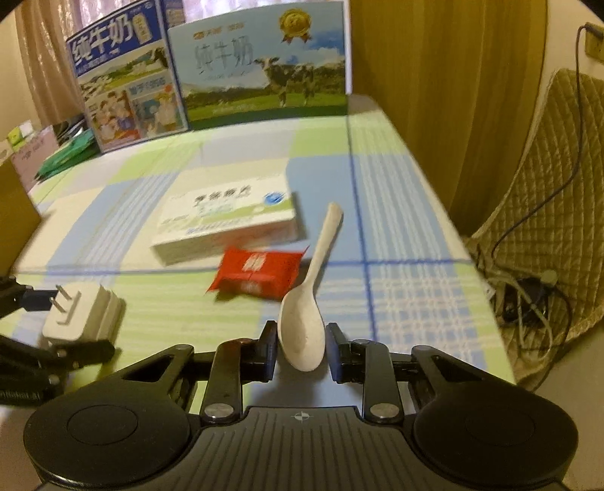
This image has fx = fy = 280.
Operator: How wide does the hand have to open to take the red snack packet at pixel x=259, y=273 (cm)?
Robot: approx. 3.2 cm
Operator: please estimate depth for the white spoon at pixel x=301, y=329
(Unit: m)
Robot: approx. 0.156 m
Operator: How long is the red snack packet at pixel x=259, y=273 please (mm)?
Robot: approx. 56 mm
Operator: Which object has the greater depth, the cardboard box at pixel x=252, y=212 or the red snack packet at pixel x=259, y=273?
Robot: the cardboard box
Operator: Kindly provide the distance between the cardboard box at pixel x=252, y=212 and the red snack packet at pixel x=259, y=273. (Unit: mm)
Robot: approx. 59 mm
